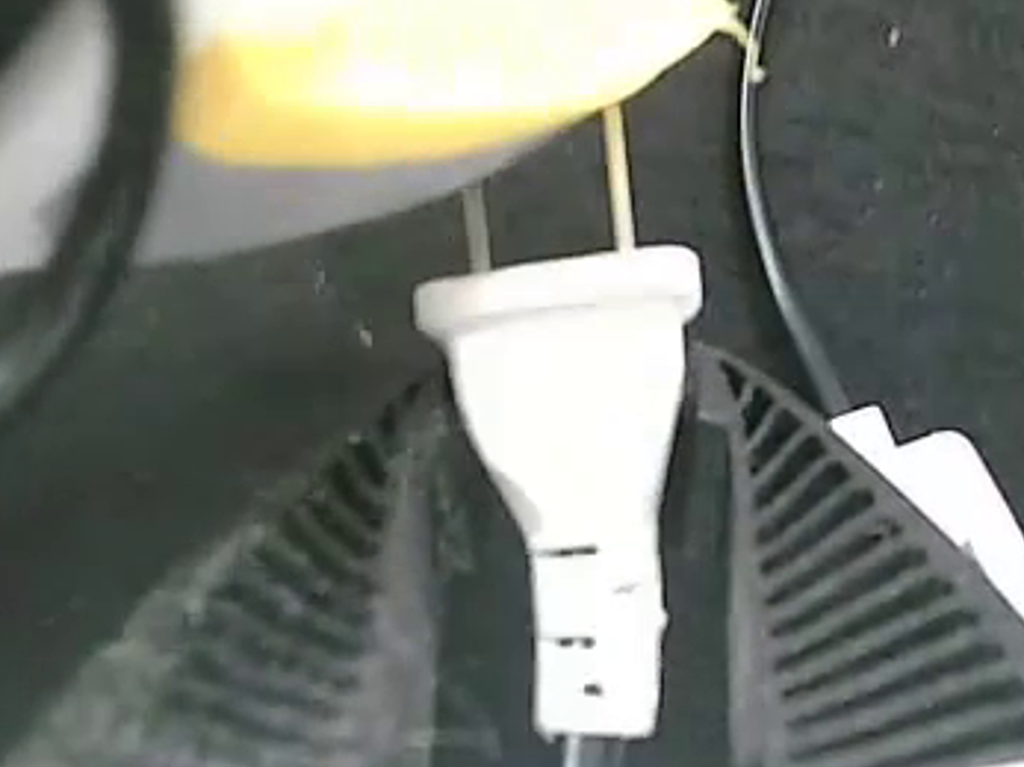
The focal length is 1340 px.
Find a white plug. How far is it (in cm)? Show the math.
Position in the image: (562, 346)
Edges: (559, 261), (559, 736)
Span in pixels = 736 - 261 = 475 px
Actual span ≈ 4.0 cm
Depth = focal length × actual span / span in pixels = 1340 × 4.0 / 475 = 11.3 cm
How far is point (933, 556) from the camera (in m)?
0.099
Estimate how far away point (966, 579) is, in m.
0.096
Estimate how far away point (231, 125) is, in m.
0.084
